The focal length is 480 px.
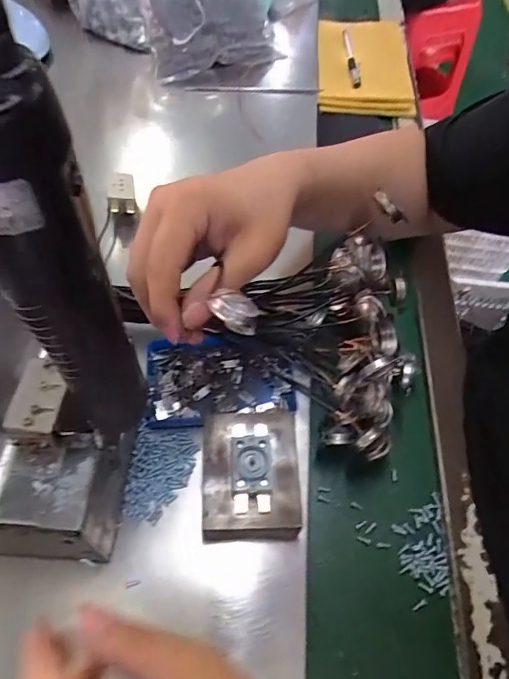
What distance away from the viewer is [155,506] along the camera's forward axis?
333 millimetres

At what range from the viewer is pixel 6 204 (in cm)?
12.7

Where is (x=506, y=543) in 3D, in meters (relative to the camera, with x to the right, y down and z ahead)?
(0.183, 0.148, 0.353)

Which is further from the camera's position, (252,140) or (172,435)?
(252,140)

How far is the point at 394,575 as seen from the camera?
33.7 centimetres

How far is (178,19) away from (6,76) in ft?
2.034

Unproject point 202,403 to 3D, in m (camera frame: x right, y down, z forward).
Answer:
(-0.040, 0.050, 0.374)

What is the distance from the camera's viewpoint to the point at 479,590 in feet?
1.092

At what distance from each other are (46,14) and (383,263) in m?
0.612

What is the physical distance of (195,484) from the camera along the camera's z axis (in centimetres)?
34.2

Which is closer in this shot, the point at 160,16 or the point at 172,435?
the point at 172,435

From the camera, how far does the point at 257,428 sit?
0.340 m

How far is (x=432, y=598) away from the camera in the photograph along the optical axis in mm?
329

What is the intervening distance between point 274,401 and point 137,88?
481 millimetres

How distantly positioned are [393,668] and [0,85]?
0.366 metres

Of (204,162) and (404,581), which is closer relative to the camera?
(404,581)

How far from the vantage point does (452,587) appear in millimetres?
334

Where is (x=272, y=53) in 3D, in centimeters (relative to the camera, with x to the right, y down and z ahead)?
(2.6, -40.0, 67.9)

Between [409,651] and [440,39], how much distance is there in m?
1.731

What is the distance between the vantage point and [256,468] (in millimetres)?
312

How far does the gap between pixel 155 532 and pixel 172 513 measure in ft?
0.051

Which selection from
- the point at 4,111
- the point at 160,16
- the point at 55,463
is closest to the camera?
the point at 4,111

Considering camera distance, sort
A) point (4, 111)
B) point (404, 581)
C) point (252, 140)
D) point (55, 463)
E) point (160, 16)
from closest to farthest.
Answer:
point (4, 111), point (55, 463), point (404, 581), point (160, 16), point (252, 140)
